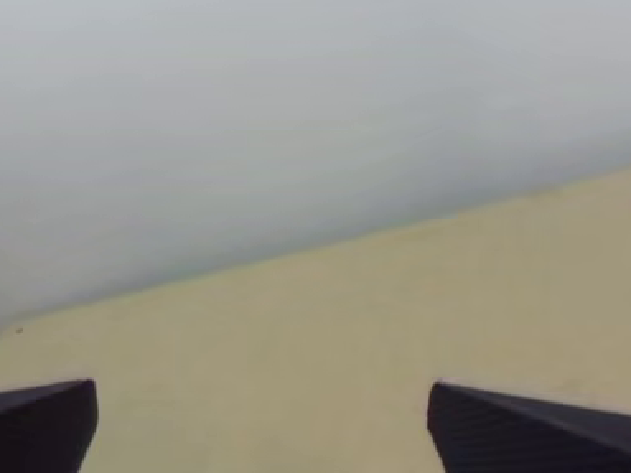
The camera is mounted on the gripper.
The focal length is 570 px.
the point at [607, 104] or the point at [5, 307] farther away: point at [607, 104]
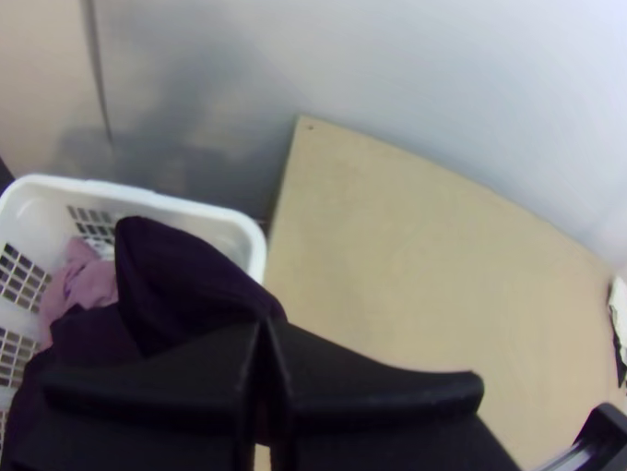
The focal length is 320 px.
the point at [168, 67] or the point at [193, 455] farther away: point at [168, 67]
